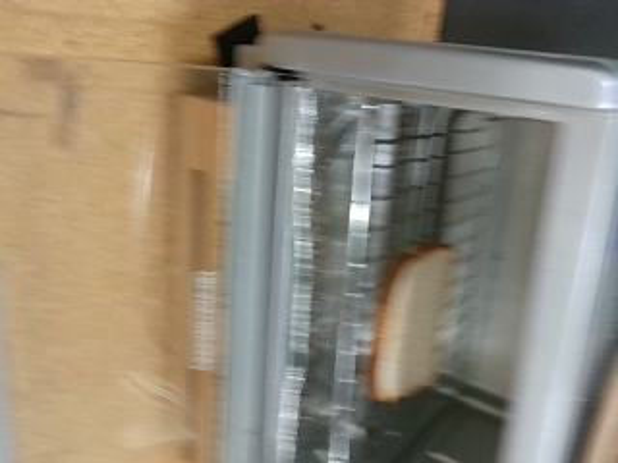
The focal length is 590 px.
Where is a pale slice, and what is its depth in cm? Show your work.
Location: (406, 348)
Edge pixels: (399, 397), (423, 245)
Span in pixels = √((423 − 399)² + (397 − 245)²) = 154 px
Real span ≈ 9.9 cm
Depth = focal length × real span / span in pixels = 590 × 9.9 / 154 = 37.9 cm
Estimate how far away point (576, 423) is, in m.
0.330
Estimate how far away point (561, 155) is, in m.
0.272
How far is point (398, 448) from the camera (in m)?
0.468
